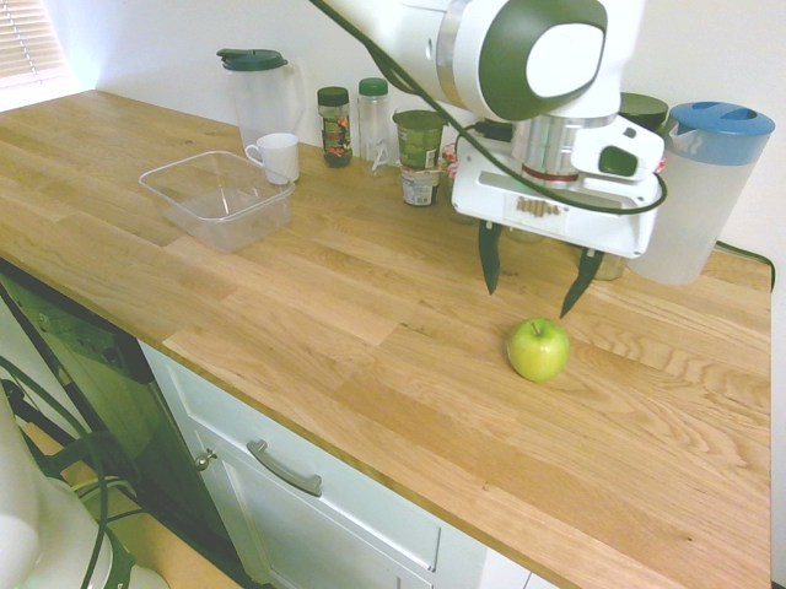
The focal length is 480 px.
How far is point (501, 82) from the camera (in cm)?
32.0
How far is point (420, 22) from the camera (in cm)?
35.7
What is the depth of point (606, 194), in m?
0.433
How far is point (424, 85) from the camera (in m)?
0.384
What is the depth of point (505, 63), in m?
0.312
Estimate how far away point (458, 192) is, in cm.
51.7
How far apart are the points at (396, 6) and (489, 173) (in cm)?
18.1
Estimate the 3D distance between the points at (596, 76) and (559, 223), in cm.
15.1
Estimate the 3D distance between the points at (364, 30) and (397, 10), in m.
0.029
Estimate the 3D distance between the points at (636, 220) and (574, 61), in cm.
16.2
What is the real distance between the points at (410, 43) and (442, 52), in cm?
4.0
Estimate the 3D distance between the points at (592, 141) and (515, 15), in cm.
13.9
